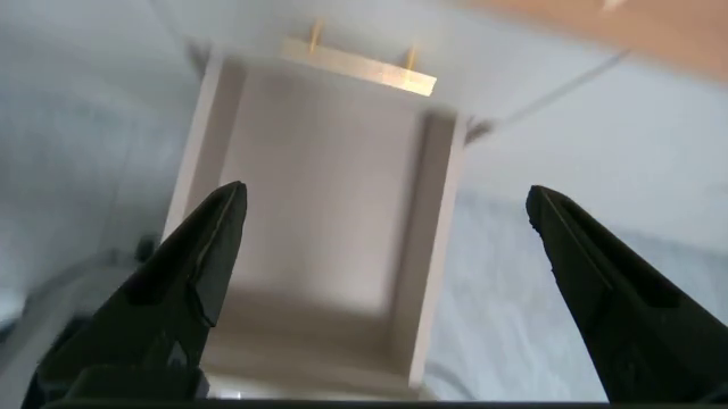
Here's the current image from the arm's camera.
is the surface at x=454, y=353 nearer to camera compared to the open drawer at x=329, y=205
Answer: No.
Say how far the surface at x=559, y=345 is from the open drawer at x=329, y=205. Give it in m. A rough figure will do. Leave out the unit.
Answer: 0.86
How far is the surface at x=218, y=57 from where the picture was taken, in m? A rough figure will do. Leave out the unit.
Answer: 0.44
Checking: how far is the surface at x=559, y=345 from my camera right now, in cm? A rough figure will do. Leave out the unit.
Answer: 105
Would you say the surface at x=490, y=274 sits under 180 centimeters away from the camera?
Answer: Yes.
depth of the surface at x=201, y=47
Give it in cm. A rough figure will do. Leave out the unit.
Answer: 42
